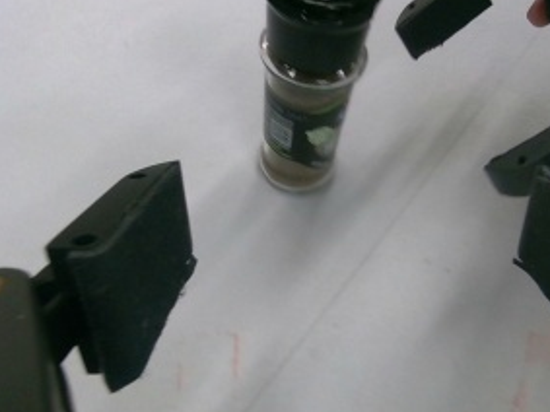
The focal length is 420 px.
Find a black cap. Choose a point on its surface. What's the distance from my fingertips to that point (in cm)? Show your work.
Where the fingertips would meet: pixel (349, 209), depth ~ 10.8 cm
Black cap: pixel (317, 22), depth ~ 13.5 cm
Ahead = object depth - fingertip depth = 13.5 - 10.8 = 2.7 cm
Right of the fingertips ~ -0.9 cm
Down from the fingertips ~ -6.2 cm
Straight-line distance = sqrt(ahead**2 + right**2 + down**2) = sqrt(2.7**2 + (-0.9)**2 + (-6.2)**2) = 6.8 cm
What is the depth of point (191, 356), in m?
0.176
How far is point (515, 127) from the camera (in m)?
0.271
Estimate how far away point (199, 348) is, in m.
0.178
